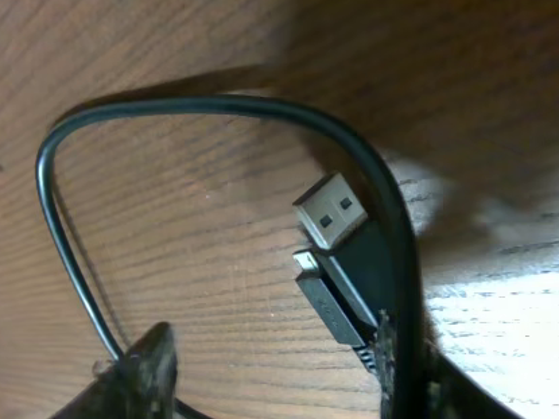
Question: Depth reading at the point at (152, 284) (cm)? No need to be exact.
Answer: 15

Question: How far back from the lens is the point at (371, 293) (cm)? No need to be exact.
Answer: 10

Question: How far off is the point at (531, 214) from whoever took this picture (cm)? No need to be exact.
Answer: 8

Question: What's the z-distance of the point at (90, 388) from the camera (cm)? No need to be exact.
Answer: 7

